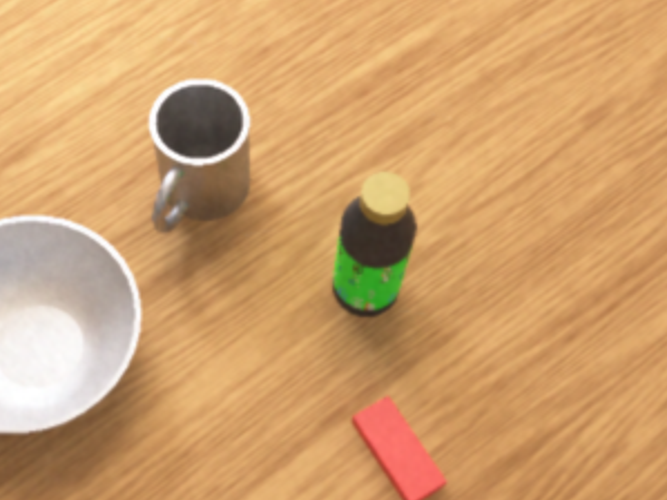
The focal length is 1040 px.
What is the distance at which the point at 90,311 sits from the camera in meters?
0.749

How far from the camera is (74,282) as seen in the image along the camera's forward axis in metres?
0.752

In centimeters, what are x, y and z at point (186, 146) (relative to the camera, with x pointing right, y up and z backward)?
(-11.6, 8.1, -81.5)

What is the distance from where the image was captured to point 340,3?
0.894 meters

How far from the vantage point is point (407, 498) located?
0.694 m

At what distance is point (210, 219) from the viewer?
79.5cm

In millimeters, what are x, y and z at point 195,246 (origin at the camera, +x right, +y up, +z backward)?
(-105, 2, -785)

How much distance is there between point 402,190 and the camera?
654 millimetres

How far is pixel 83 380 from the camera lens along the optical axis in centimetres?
72.6

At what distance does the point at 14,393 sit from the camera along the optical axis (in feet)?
2.362

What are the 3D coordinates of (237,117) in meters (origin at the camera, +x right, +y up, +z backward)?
(-0.071, 0.097, -0.765)

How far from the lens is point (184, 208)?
773 mm
